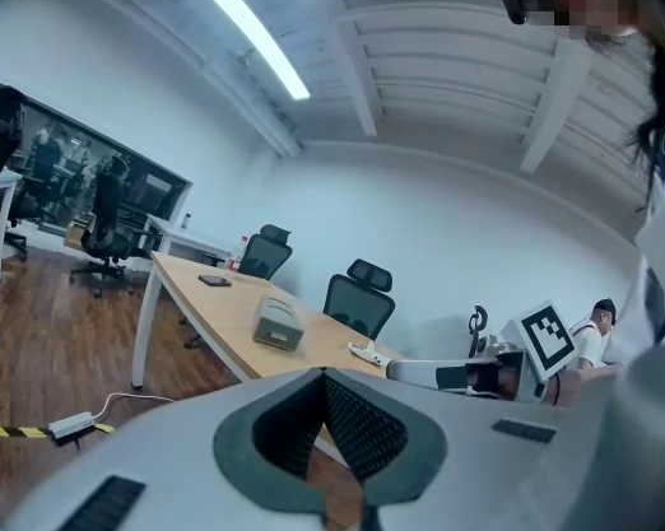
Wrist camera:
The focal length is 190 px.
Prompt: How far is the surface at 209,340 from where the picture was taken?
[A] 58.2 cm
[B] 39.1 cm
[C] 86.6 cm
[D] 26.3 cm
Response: [B] 39.1 cm

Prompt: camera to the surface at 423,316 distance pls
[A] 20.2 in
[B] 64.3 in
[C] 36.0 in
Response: [B] 64.3 in

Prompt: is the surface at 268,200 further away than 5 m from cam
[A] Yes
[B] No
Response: [B] No

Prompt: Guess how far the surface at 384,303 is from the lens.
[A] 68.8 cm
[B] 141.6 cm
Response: [B] 141.6 cm

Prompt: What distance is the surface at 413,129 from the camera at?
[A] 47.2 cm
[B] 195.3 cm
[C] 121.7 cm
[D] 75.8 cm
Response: [B] 195.3 cm

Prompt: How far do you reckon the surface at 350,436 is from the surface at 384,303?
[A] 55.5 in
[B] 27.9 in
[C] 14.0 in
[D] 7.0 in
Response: [A] 55.5 in

